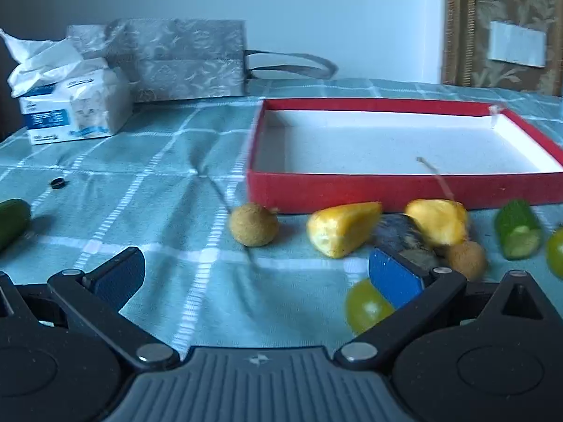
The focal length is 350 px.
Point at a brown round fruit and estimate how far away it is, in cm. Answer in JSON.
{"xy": [252, 223], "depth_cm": 21.4}
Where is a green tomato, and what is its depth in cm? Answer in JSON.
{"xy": [366, 307], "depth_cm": 14.3}
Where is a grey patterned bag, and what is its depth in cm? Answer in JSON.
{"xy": [169, 59], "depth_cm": 49.4}
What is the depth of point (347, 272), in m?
0.198
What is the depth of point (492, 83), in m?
0.661
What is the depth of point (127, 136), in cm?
40.7
